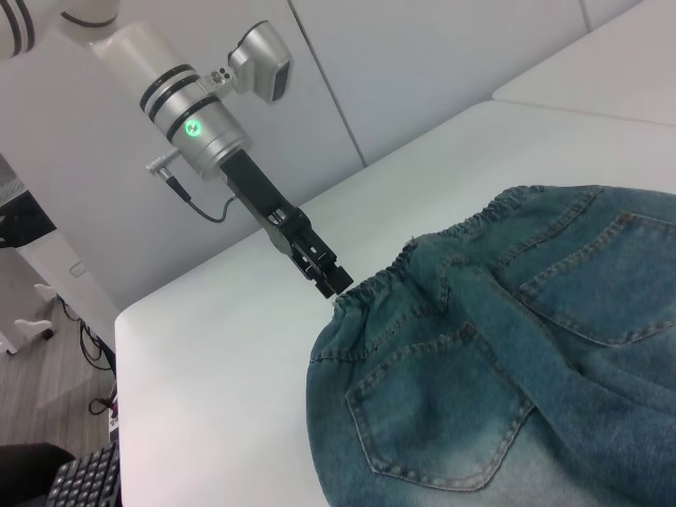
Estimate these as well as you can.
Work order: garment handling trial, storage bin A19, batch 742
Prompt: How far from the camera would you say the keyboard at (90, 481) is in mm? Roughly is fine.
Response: 577 mm

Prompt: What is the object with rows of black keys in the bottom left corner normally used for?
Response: Typing

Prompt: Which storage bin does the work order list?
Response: A19

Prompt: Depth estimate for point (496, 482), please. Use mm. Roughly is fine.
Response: 363 mm

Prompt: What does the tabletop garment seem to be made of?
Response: Blue denim

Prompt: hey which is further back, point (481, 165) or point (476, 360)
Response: point (481, 165)

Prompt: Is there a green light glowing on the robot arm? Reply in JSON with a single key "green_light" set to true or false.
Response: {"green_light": true}

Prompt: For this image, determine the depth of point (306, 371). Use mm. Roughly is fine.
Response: 539 mm

